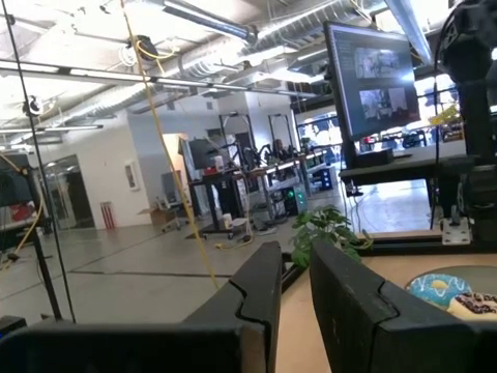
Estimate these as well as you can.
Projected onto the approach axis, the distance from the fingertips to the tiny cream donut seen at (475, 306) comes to 25.8cm.
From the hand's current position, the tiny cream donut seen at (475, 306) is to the right.
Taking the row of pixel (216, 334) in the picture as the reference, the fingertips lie above it.
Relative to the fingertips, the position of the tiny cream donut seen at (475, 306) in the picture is lower.
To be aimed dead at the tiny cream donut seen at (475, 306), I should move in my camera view down.
